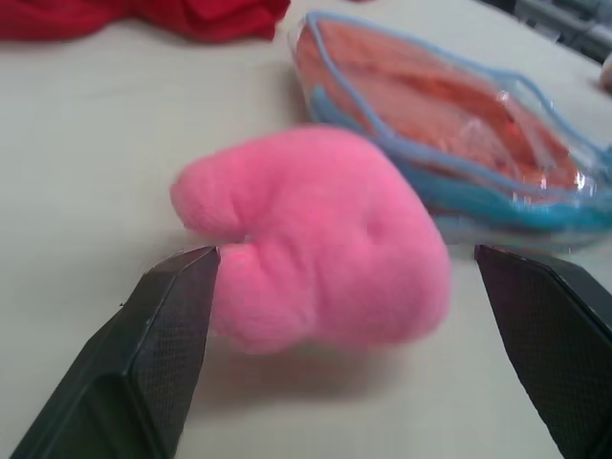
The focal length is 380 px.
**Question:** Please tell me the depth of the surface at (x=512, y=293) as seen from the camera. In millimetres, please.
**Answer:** 84

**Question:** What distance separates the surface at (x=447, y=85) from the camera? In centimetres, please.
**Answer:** 26.6

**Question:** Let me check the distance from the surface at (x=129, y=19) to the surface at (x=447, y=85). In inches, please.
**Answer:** 9.2

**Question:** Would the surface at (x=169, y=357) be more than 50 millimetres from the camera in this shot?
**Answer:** Yes.

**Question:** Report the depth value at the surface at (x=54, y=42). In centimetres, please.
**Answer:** 23.4

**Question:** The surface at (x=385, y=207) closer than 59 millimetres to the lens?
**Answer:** No.

